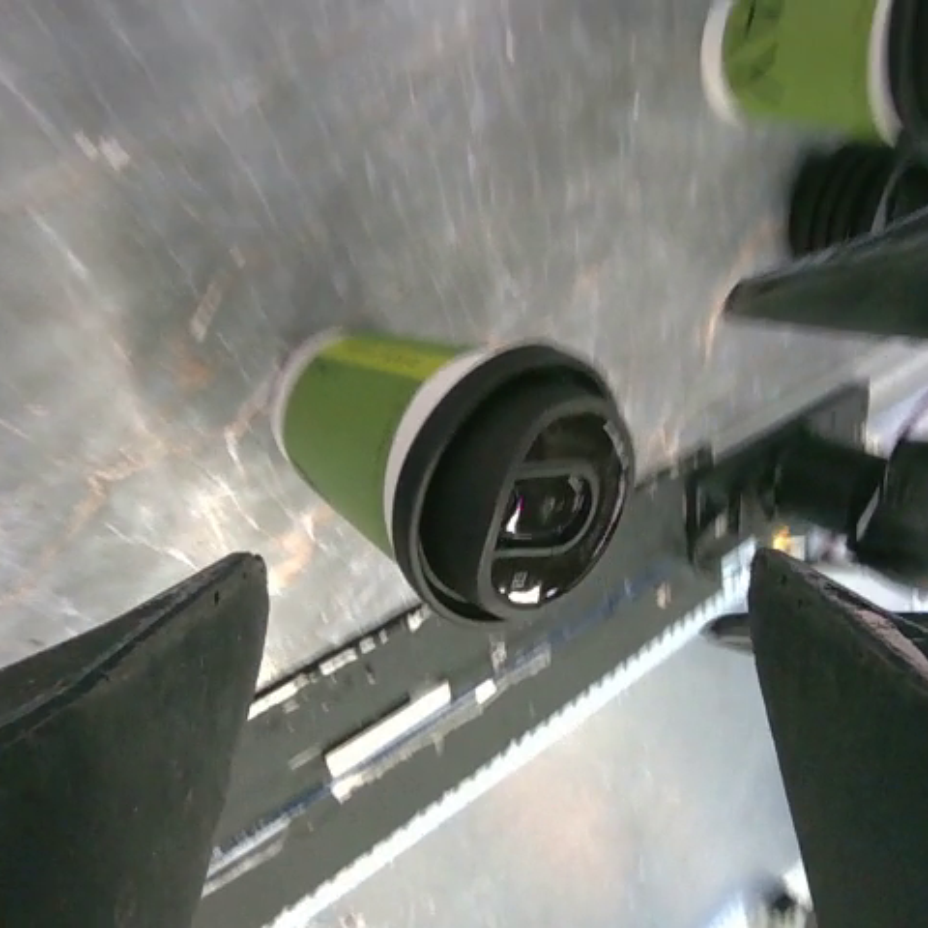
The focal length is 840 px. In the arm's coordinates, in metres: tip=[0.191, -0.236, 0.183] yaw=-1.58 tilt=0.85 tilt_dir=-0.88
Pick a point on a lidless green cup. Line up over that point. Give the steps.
Lidless green cup: at (861, 68)
Going straight down, the gripper lands at: (145, 372)
Offset right in the picture ~ 0.274 m
Offset up in the picture ~ 0.100 m
Picture right, in the arm's axes = (cos(yaw), sin(yaw)) = (cos(-1.58), sin(-1.58)) = (-0.009, -1.000)
Picture up, in the arm's axes = (-sin(yaw), cos(yaw)) = (1.000, -0.009)
Move = offset right * picture right + offset up * picture up = 0.274 * (-0.009, -1.000) + 0.100 * (1.000, -0.009) = (0.098, -0.275) m
Target = tip + move = (0.191, -0.236) + (0.098, -0.275) = (0.289, -0.511) m
Distance to move = sqrt(0.098**2 + (-0.275)**2) = 0.292 m
Lined up before the move (within 0.02 m)? 0.292 >= 0.02, so no
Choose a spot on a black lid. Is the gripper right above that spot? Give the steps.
Black lid: at (532, 482)
Going straight down, the gripper lands at: (145, 372)
Offset right in the picture ~ 0.063 m
Offset up in the picture ~ -0.018 m
Picture right, in the arm's axes = (cos(yaw), sin(yaw)) = (cos(-1.58), sin(-1.58)) = (-0.009, -1.000)
Picture up, in the arm's axes = (-sin(yaw), cos(yaw)) = (1.000, -0.009)
Move = offset right * picture right + offset up * picture up = 0.063 * (-0.009, -1.000) + (-0.018) * (1.000, -0.009) = (-0.019, -0.063) m
Target = tip + move = (0.191, -0.236) + (-0.019, -0.063) = (0.172, -0.299) m
Distance to move = sqrt((-0.019)**2 + (-0.063)**2) = 0.066 m
Lined up (within 0.02 m)? 0.066 >= 0.02, so no
